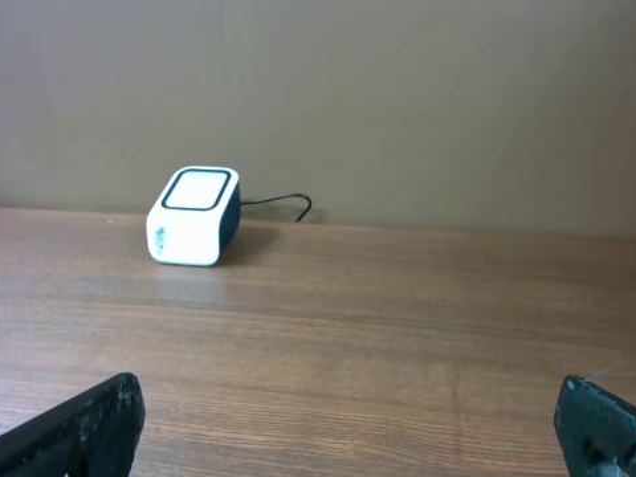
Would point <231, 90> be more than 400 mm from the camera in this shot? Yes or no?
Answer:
Yes
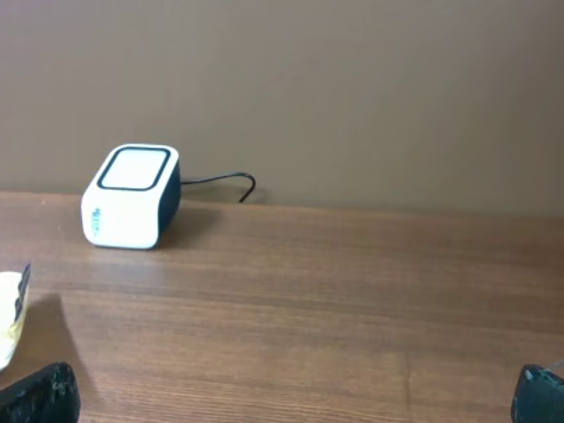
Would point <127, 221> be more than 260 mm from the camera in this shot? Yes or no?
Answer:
Yes
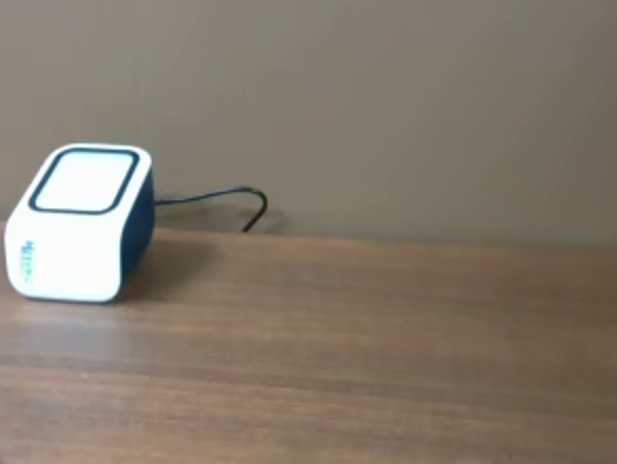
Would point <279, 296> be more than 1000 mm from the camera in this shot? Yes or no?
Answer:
No
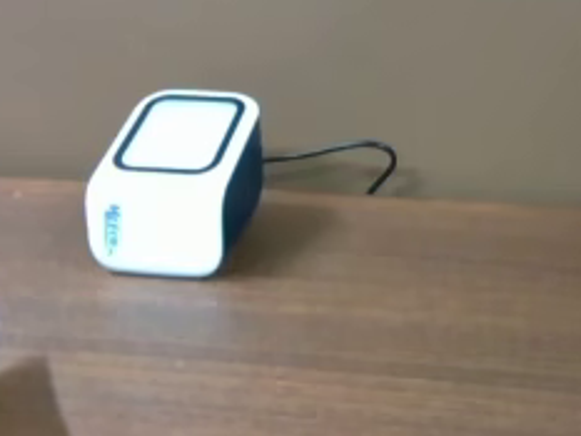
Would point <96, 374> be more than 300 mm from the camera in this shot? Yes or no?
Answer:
Yes
